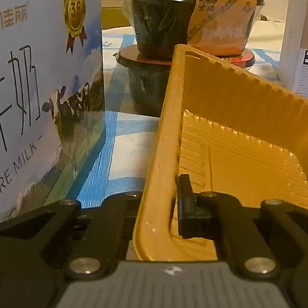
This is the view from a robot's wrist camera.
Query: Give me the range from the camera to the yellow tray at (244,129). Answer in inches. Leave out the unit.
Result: 13.3
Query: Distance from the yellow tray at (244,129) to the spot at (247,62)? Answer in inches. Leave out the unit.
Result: 4.6
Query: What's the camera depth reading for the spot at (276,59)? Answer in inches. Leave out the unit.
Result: 26.1
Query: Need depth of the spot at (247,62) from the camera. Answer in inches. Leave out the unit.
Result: 15.5
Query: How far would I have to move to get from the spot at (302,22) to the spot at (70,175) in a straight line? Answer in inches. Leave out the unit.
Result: 16.6
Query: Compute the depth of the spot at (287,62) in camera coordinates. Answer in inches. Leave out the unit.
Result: 19.2
